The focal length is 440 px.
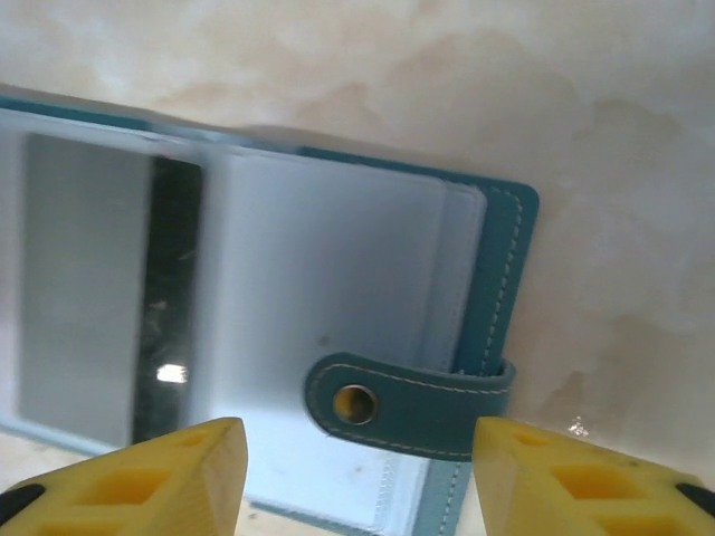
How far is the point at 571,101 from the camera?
97mm

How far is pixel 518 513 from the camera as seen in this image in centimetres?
6.9

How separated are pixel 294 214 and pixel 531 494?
81 mm

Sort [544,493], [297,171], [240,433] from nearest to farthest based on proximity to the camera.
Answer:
[544,493]
[240,433]
[297,171]

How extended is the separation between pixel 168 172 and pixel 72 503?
0.085 metres

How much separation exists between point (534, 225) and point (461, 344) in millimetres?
33

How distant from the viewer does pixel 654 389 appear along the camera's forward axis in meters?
0.105

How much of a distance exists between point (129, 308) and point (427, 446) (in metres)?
0.094

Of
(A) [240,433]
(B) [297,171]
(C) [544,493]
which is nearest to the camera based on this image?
(C) [544,493]

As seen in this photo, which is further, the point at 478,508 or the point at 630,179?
the point at 478,508

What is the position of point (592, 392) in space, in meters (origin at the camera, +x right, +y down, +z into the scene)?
(0.058, 0.030, 0.108)

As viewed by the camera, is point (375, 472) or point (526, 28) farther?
point (375, 472)

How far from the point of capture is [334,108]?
0.108 metres

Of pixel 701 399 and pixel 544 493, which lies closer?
pixel 544 493

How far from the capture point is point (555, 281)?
105mm

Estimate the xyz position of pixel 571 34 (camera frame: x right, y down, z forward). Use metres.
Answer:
(0.047, -0.052, 0.095)

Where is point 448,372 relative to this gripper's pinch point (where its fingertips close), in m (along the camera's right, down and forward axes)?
(0.022, -0.011, 0.016)

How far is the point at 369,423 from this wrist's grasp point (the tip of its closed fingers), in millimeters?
8

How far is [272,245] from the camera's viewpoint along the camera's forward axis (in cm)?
11.7

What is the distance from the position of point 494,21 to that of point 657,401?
0.097 meters

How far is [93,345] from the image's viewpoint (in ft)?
0.445

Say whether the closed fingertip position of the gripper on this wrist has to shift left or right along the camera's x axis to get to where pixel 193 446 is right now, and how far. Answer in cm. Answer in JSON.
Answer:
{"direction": "left", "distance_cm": 2.9}

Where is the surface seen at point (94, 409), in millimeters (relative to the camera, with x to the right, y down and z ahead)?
(-84, 44, 139)

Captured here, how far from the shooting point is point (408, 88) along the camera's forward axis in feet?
0.341

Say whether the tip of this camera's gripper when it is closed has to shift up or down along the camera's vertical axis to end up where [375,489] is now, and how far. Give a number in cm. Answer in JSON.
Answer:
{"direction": "down", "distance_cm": 2.5}

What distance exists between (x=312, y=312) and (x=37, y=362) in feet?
0.319

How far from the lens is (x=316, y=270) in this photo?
115 mm
